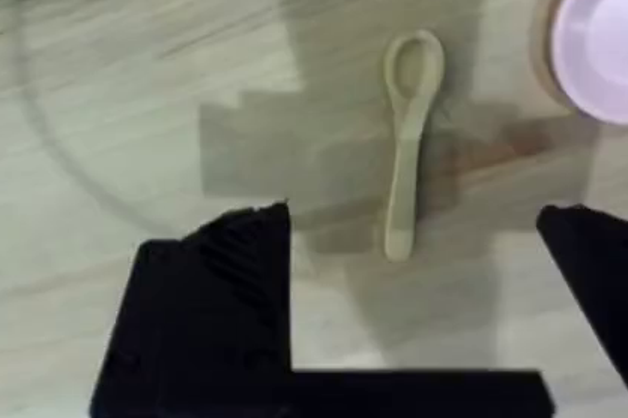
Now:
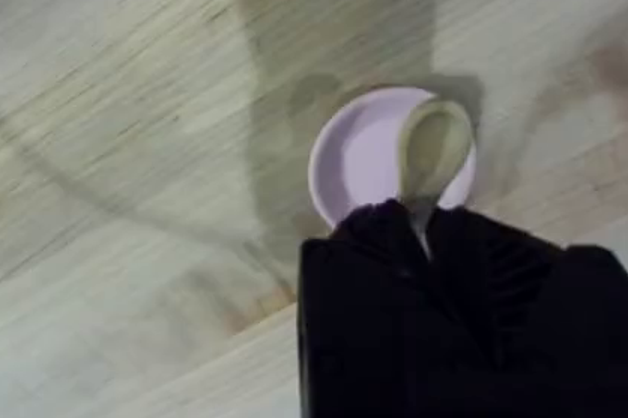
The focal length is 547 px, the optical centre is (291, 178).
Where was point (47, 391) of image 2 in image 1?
[164, 202]
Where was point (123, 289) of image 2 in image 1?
[294, 103]
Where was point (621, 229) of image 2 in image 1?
out of view
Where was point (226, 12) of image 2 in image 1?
out of view
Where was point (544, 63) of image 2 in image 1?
out of view
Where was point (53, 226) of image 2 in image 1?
[250, 3]
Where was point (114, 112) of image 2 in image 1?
out of view
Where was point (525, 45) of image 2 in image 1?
out of view
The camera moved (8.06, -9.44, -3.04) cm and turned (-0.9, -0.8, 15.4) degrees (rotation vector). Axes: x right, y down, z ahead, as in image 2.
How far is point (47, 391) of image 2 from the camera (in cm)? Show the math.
In image 1: (164, 202)
Lens distortion: small
With the camera's turn undone = (164, 202) rotated by (0.9, 0.8, -15.4) degrees = (182, 225)
Shift in y = 225 - 391 = -166 px
Pixels from centre = 225 - 178 = 47 px
Depth = (focal length · move down - pixels from centre · move ahead) / shift = (547 · (-9.44) - 47 · (-3.04)) / (-166) = (-5163.68 - (-142.88)) / (-166) = -5020.8 / (-166) = 30.2 cm
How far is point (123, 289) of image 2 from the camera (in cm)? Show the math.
In image 1: (294, 103)
Lens distortion: small
With the camera's turn undone = (294, 103) rotated by (0.9, 0.8, -15.4) degrees = (280, 95)
Shift in y = 95 - 289 = -194 px
Pixels from centre = 95 - 178 = -83 px
Depth = (focal length · move down - pixels from centre · move ahead) / shift = (547 · (-9.44) - (-83) · (-3.04)) / (-194) = (-5163.68 - 252.32) / (-194) = -5416 / (-194) = 27.9 cm
